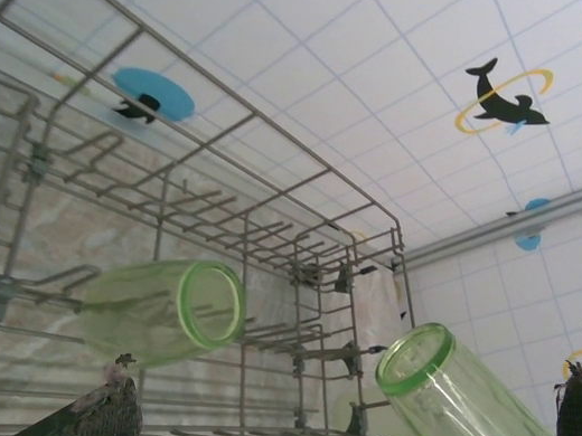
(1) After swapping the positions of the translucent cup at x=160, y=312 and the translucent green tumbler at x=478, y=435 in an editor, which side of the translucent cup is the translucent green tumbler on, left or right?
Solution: left
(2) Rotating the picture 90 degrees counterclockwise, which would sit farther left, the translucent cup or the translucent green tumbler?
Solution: the translucent cup
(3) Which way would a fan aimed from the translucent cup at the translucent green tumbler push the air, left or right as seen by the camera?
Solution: right
